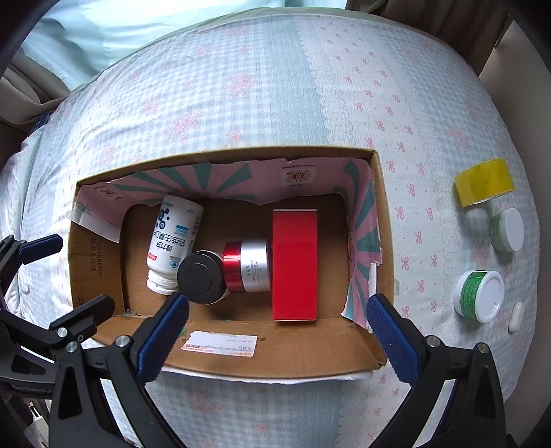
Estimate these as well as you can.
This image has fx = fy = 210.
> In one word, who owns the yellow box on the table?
Unknown
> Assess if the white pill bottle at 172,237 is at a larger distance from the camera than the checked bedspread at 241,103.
Nope.
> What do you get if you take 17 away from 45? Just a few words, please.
It's 28
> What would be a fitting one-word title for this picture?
Packing
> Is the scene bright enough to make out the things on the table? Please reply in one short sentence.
Yes, the scene is well lit and the objects are easy to see.
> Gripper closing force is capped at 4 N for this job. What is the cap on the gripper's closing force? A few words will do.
4 N
